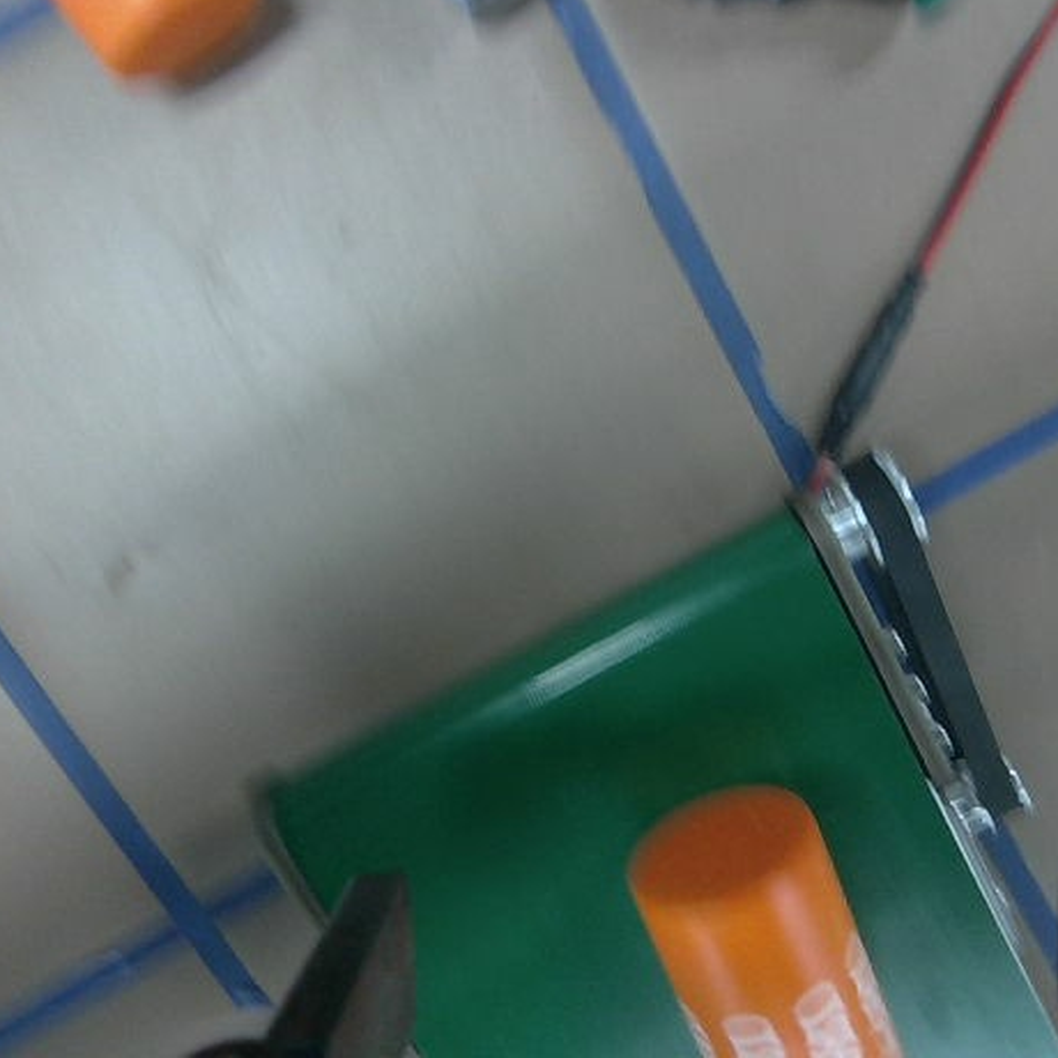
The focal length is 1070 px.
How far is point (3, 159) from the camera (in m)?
0.294
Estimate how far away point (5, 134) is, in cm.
29.3
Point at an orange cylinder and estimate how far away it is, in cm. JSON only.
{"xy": [737, 891], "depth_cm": 24.0}
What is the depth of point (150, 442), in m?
0.311
